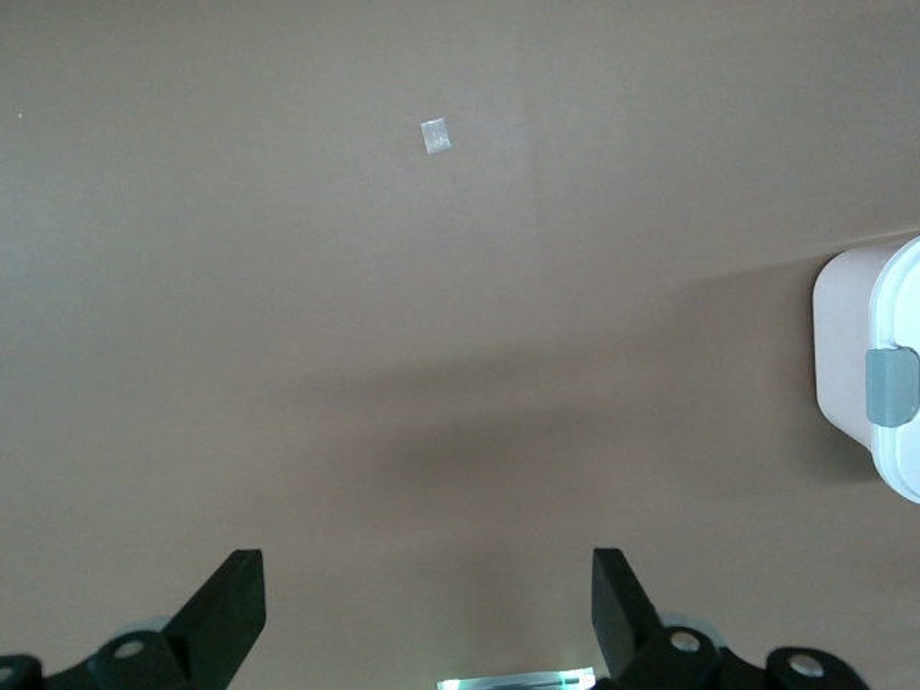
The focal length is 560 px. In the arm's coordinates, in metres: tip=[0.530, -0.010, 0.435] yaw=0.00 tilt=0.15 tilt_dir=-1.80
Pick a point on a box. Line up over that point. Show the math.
Box: pixel (877, 360)
Spot straight below the gripper: (468, 315)
Offset right in the image: about 0.334 m
Offset up in the image: about -0.019 m
Image right, in the arm's axes = (cos(yaw), sin(yaw)) = (cos(0.00), sin(0.00)) = (1.000, 0.000)
Image up, in the arm's axes = (-sin(yaw), cos(yaw)) = (0.000, 1.000)
Move = offset right * image right + offset up * image up = 0.334 * (1.000, 0.000) + (-0.019) * (0.000, 1.000) = (0.334, -0.019) m
Target = tip + move = (0.530, -0.010) + (0.334, -0.019) = (0.864, -0.029) m
Length of the move = sqrt(0.334^2 + (-0.019)^2) = 0.335 m
Lined up to begin with (within 0.02 m)? 0.335 >= 0.02, so no
